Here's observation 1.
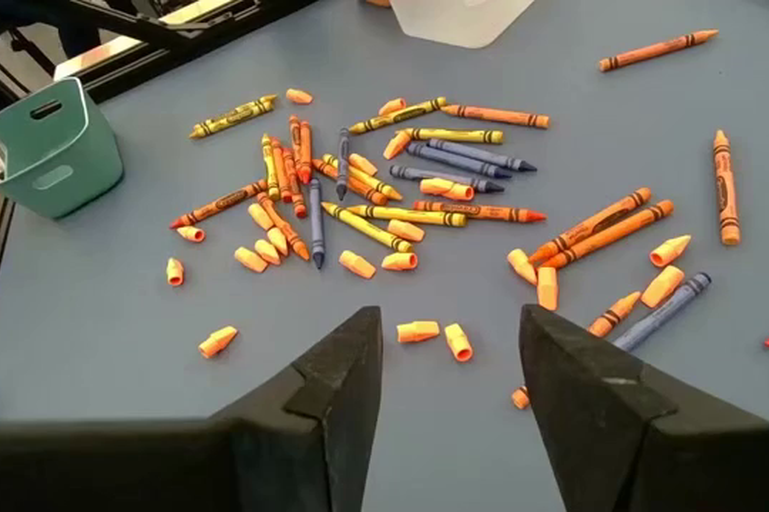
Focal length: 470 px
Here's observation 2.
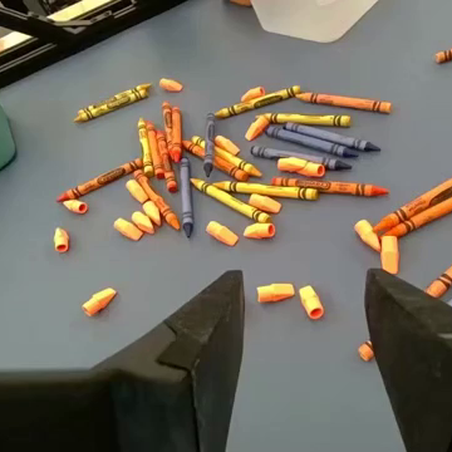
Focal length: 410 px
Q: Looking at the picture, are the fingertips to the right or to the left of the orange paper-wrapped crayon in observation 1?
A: Left.
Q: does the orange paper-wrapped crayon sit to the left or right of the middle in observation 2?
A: Right.
